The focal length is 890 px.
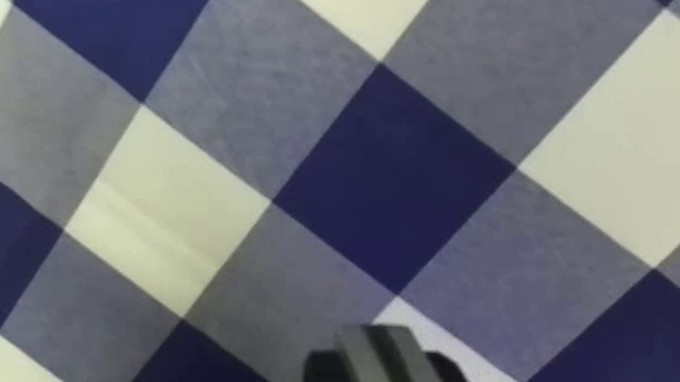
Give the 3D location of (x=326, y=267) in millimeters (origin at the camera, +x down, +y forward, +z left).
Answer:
(20, 233, 4)

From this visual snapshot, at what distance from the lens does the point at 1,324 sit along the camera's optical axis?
0.250m

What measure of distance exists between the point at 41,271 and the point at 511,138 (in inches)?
5.13

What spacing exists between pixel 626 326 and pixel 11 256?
16.4cm

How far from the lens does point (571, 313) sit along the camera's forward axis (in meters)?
0.229

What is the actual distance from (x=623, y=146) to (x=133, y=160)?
11.8cm

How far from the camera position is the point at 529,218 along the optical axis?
223mm

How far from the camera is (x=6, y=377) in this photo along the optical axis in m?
0.255

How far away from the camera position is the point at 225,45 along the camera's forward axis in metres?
0.217

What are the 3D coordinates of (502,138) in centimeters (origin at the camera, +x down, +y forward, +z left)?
(-1.2, 21.8, -3.7)

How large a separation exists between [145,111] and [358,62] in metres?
0.055

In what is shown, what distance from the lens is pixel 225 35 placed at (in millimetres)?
217

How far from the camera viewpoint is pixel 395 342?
0.163 metres

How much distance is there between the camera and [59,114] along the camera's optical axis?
22.7 centimetres

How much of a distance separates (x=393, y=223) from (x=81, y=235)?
8.4 cm

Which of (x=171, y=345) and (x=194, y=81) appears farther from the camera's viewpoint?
(x=171, y=345)

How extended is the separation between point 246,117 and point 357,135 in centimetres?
2.8

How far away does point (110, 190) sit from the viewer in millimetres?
232

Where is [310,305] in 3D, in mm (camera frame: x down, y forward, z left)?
(30, 236, 8)

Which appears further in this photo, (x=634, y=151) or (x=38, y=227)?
(x=38, y=227)
